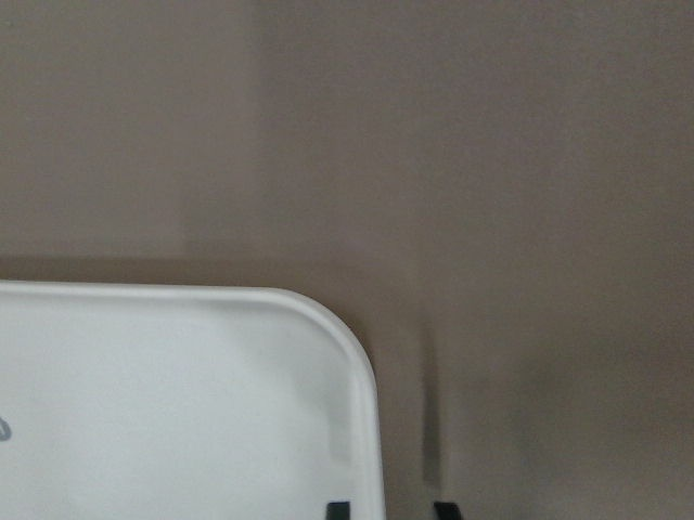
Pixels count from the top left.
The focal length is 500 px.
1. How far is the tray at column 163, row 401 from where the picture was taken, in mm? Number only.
161
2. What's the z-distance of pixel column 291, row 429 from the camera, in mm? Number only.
152
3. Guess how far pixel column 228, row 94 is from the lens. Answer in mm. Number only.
150
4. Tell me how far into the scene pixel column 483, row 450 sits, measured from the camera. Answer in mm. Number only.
153
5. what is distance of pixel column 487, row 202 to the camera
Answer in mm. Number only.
133
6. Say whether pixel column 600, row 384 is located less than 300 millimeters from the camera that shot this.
yes
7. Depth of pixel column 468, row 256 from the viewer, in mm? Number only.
138
